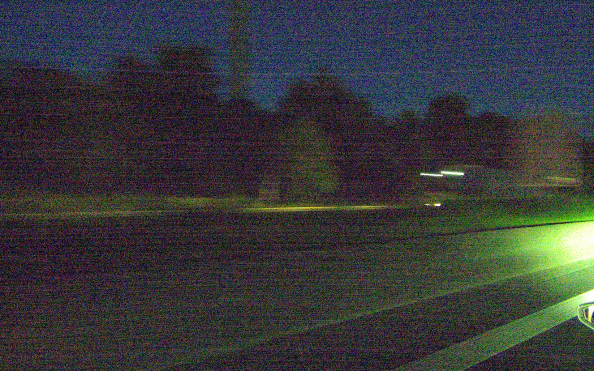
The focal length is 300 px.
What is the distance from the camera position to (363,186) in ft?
115

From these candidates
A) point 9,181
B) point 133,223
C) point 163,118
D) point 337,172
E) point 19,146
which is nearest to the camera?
point 133,223

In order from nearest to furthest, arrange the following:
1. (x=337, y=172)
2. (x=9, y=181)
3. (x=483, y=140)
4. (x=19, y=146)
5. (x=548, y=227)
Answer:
(x=548, y=227)
(x=9, y=181)
(x=19, y=146)
(x=337, y=172)
(x=483, y=140)

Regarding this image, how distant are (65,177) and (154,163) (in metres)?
6.72

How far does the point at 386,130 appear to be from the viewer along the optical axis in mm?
43073

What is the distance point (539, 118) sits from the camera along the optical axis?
889cm

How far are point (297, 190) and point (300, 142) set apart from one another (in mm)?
4118

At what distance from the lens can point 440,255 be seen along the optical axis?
4615 millimetres

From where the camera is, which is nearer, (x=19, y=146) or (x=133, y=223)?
(x=133, y=223)

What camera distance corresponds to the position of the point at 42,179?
824 inches

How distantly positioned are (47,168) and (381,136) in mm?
34865

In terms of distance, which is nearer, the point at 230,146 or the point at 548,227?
the point at 548,227

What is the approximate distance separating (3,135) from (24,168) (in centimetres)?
284

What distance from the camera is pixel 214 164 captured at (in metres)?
26.1

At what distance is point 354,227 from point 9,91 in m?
27.1

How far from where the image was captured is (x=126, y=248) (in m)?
3.36

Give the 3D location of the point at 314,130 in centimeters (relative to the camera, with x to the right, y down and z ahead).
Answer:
(152, -548, 3027)

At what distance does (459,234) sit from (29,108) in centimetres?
3149

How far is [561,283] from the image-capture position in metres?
5.16

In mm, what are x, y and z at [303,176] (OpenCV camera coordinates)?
(398, -992, 27358)

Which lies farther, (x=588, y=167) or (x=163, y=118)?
(x=588, y=167)

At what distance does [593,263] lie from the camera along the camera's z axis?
6661mm

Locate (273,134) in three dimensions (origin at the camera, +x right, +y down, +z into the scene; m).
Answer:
(-2.93, -5.72, 33.99)
